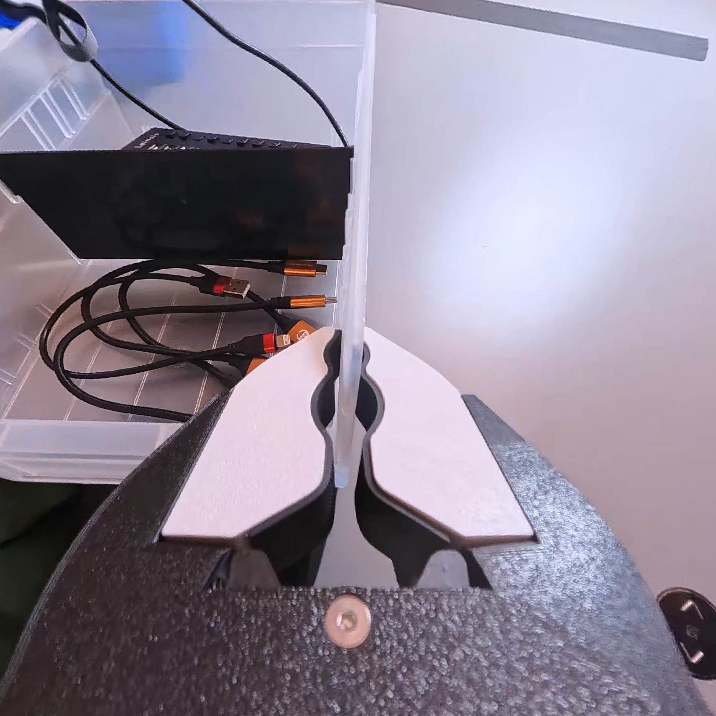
(1) What's the z-distance of the spot at pixel column 146, row 554 from the camera (cm)? Leave out the unit.
Solution: 6.0
(2) From where this photo was taken, how far away is the spot at pixel column 226, row 486 (cm)? Leave out the unit.
Solution: 7.1
(3) Say the depth of the spot at pixel column 351, row 257. Use cm. Leave out the unit.
Solution: 13.2
(4) How long would a straight line from the spot at pixel column 214, row 367 to the spot at pixel column 351, row 257 be (cm)? Leave out the unit.
Solution: 12.3
(5) How much is the distance from the spot at pixel column 226, row 486 to the spot at pixel column 527, row 293 (cm)? Leave out the unit.
Solution: 25.0
(6) Tell me by how much the spot at pixel column 527, row 293 is farther from the camera than the spot at pixel column 214, row 367. Use cm. Leave out the unit.
Solution: 4.9
(7) At what distance from the camera does the spot at pixel column 117, row 190 appear (cm)? Leave out the unit.
Solution: 20.3
